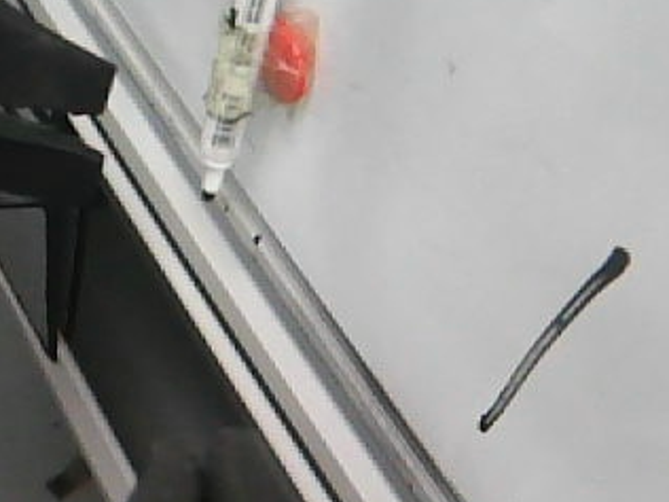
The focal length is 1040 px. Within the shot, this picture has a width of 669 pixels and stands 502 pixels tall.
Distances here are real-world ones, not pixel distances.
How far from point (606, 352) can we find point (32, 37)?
0.644 feet

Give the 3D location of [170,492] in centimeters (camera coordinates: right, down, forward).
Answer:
(-1.5, 2.2, 9.5)

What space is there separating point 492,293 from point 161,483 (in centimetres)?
20.8

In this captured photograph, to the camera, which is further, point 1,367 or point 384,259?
point 1,367

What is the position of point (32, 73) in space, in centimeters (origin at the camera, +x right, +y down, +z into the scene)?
(-9.7, -5.8, 32.7)

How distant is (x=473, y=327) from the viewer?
1.007 ft

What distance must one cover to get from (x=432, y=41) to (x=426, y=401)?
0.391 feet

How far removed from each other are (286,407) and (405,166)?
0.14 m

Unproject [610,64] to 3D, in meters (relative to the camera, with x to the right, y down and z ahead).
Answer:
(0.059, -0.041, 0.237)

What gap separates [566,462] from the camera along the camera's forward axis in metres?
0.29

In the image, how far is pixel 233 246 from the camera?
0.44 meters

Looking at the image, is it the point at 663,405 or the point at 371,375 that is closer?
the point at 663,405

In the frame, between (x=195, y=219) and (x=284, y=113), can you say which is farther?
(x=195, y=219)

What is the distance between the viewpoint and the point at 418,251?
0.32m

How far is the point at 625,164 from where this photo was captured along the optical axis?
243 millimetres

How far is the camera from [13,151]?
312 millimetres

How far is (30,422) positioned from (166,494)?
1.25 m

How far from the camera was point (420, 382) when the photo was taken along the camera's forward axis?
0.34 metres

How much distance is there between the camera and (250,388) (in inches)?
18.23

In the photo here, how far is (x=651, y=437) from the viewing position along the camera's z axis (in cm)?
26.4

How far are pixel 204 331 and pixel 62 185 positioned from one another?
0.17m

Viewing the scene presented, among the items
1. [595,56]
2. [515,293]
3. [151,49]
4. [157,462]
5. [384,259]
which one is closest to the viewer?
[157,462]

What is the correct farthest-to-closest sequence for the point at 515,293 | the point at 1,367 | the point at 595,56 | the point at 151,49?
the point at 1,367, the point at 151,49, the point at 515,293, the point at 595,56
